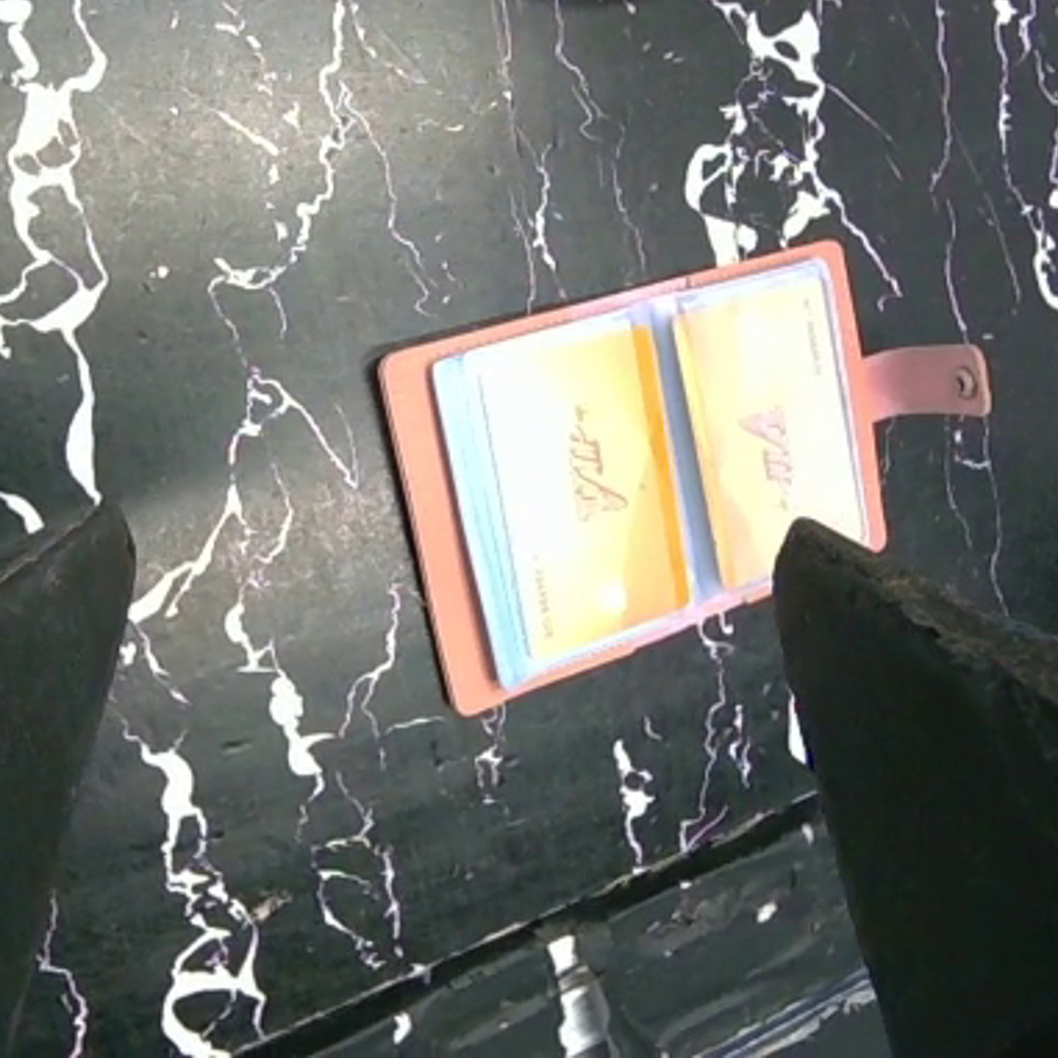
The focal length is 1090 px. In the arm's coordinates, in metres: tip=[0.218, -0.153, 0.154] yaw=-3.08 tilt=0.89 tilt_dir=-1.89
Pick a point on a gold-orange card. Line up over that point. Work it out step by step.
Gold-orange card: pixel (762, 362)
Spot straight below the gripper: (231, 439)
Error right in the image ~ 0.157 m
Error up in the image ~ 0.018 m
Image right, in the arm's axes = (cos(yaw), sin(yaw)) = (cos(-3.08), sin(-3.08)) = (-0.998, -0.062)
Image up, in the arm's axes = (-sin(yaw), cos(yaw)) = (0.062, -0.998)
Move = error right * image right + error up * image up = 0.157 * (-0.998, -0.062) + 0.018 * (0.062, -0.998) = (-0.156, -0.028) m
Goal = tip + move = (0.218, -0.153) + (-0.156, -0.028) = (0.062, -0.181) m
Distance to move = sqrt((-0.156)**2 + (-0.028)**2) = 0.158 m
Lined up already (within 0.02 m)? 0.158 >= 0.02, so no
